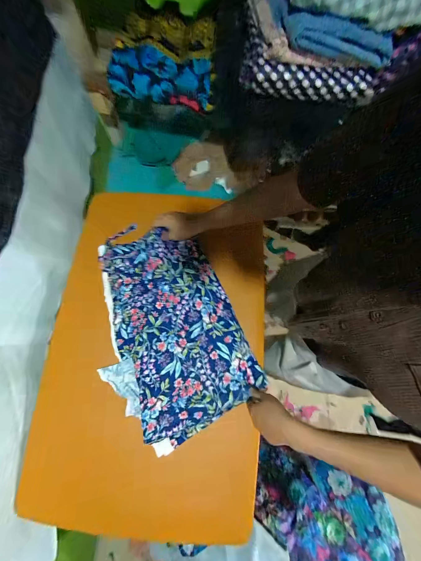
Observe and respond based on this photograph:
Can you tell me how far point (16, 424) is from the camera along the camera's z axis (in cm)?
50.8

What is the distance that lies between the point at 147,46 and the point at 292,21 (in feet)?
1.029

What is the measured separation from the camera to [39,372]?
1.884 feet

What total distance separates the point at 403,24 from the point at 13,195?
0.737 m

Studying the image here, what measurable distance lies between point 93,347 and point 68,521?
496mm

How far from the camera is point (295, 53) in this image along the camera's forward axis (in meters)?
0.390

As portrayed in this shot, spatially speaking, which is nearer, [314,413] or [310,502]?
[310,502]

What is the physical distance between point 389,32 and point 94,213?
80.5cm

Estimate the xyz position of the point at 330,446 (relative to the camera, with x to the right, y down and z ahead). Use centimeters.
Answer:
(17.9, 24.7, 34.4)

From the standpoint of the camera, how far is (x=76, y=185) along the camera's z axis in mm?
709

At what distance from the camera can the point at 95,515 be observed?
483 mm

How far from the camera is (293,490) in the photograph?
635 mm

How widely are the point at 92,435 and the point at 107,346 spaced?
289mm

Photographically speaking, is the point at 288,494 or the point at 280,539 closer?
the point at 280,539

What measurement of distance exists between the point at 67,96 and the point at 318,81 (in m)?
0.615

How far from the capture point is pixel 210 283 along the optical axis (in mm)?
547

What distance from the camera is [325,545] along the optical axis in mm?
544

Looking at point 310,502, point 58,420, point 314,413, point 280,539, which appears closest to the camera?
point 280,539

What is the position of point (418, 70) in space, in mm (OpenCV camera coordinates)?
(381, -383, 421)

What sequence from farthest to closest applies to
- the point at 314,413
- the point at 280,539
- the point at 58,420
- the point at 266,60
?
the point at 314,413
the point at 58,420
the point at 280,539
the point at 266,60

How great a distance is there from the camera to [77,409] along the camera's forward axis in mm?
764

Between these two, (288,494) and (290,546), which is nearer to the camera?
(290,546)

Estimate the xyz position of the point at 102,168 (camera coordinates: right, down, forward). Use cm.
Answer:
(-36.8, -38.0, 78.5)
